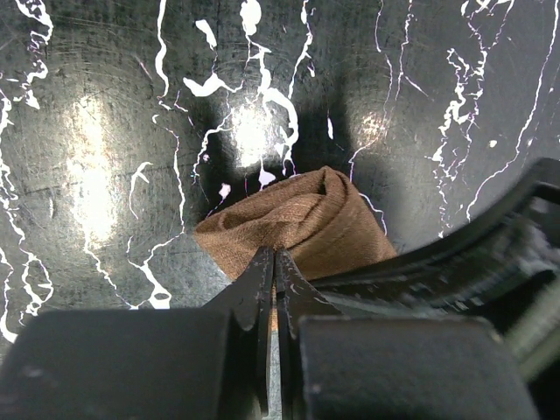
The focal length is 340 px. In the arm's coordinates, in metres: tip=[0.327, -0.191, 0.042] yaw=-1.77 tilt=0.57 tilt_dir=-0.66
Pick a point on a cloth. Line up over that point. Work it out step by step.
Cloth: at (313, 214)
Where the gripper would land: (261, 229)
Error right in the image ≈ 0.017 m
Error up in the image ≈ 0.019 m
Image right, in the arm's axes = (cos(yaw), sin(yaw)) = (cos(-1.77), sin(-1.77)) = (-0.198, -0.980)
Image up, in the arm's axes = (-sin(yaw), cos(yaw)) = (0.980, -0.198)
Move = error right × image right + error up × image up = 0.017 × (-0.198, -0.980) + 0.019 × (0.980, -0.198) = (0.015, -0.020) m
Target = tip + move = (0.327, -0.191) + (0.015, -0.020) = (0.342, -0.211) m
Length of the move = √(0.015² + (-0.020)²) = 0.025 m
Lined up to begin with (within 0.02 m)? 0.025 ≥ 0.02, so no
